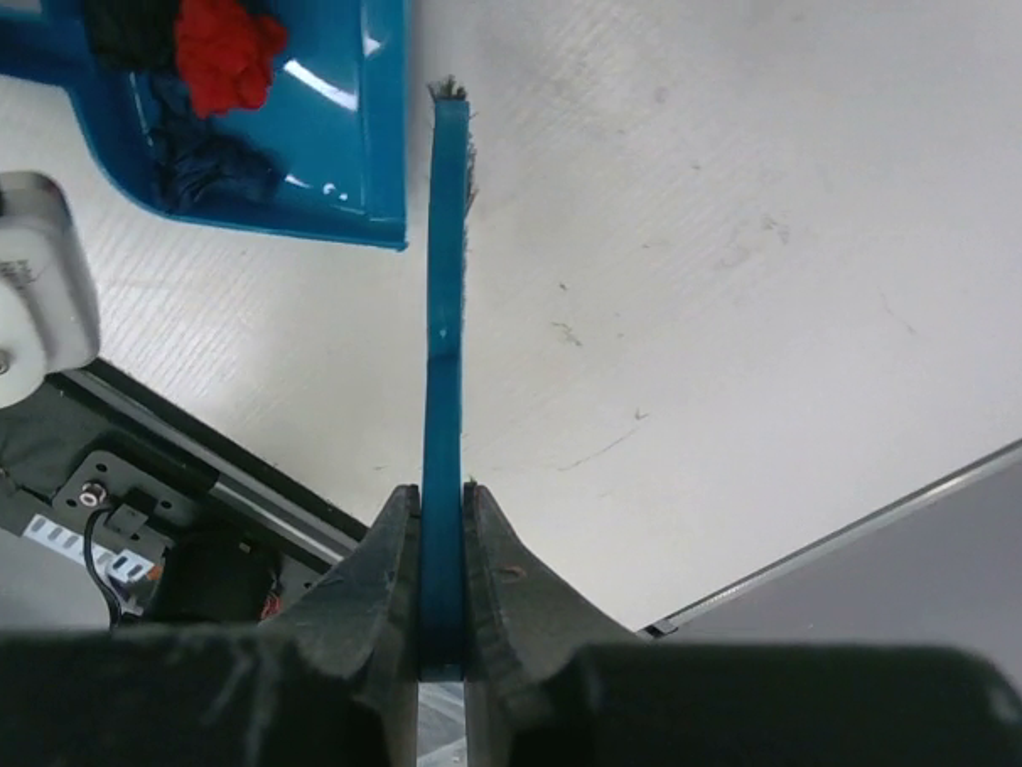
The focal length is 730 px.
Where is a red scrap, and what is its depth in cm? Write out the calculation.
Position in the image: (226, 41)
Endpoints: (176, 59), (272, 59)
Apparent span = 272 - 176 = 96 px
Actual span: about 3.2 cm
Depth = focal length * actual span / apparent span = 730 * 3.2 / 96 = 24.3 cm
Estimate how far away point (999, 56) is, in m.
0.248
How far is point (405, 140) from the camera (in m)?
0.273
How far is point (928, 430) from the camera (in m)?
0.352
